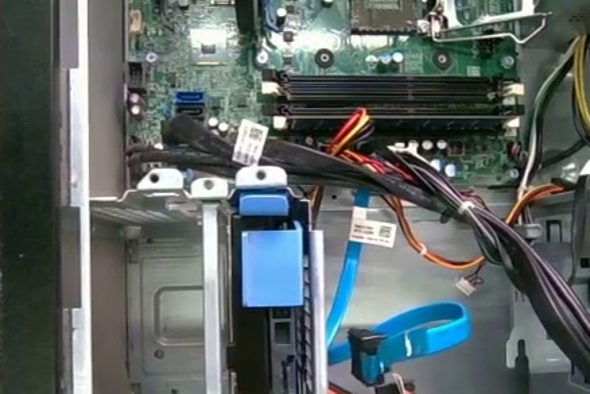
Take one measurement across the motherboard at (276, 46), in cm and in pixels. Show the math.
Actual span ≈ 24.2 cm
Edges: (128, 46), (516, 46)
Apparent span = 516 − 128 = 388 px
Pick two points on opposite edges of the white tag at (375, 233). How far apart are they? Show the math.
Actual span ≈ 2.4 cm
Edges: (350, 229), (395, 236)
Apparent span = √((395 − 350)² + (236 − 229)²) = 46 px
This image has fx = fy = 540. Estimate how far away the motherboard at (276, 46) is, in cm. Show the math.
Depth = focal length × actual span ÷ apparent span = 540 × 24.2 ÷ 388 = 33.7 cm
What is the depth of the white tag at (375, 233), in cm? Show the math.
Depth = focal length × actual span ÷ apparent span = 540 × 2.4 ÷ 46 = 28.2 cm
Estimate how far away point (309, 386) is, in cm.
19.3
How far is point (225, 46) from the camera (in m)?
0.325
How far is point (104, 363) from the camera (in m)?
0.262
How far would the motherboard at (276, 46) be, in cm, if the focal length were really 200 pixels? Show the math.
Depth = focal length × actual span ÷ apparent span = 200 × 24.2 ÷ 388 = 12.5 cm
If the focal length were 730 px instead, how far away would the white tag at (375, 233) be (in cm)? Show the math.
Depth = focal length × actual span ÷ apparent span = 730 × 2.4 ÷ 46 = 38.1 cm
